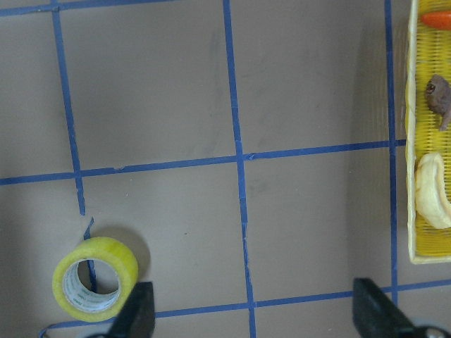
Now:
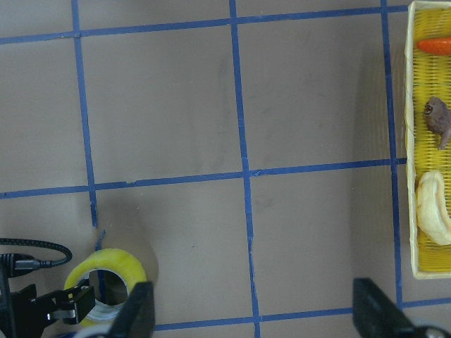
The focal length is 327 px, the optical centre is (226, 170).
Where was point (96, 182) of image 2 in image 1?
[82, 168]
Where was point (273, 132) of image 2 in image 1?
[268, 113]
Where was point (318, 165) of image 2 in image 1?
[314, 148]
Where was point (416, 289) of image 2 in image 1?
[412, 272]
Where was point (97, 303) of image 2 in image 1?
[88, 293]
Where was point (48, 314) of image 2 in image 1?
moved
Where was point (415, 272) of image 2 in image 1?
[412, 257]
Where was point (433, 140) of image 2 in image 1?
[434, 120]
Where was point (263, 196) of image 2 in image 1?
[257, 181]
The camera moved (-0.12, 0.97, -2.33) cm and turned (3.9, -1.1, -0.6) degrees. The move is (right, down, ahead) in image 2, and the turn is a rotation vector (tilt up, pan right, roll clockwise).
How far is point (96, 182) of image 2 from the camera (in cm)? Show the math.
Match in image 1: (82, 168)
Lens distortion: small
With the camera's turn undone = (82, 168) rotated by (-3.9, 1.1, 0.6) degrees = (89, 189)
Shift in x = 89 - 96 = -7 px, too small to triangulate
Estimated depth ≈ 51.7 cm
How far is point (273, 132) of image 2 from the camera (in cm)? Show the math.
Match in image 1: (268, 113)
Lens distortion: small
With the camera's turn undone = (268, 113) rotated by (-3.9, 1.1, 0.6) degrees = (274, 136)
Shift in y = 136 - 132 = 4 px, too small to triangulate
Estimated depth ≈ 51.7 cm
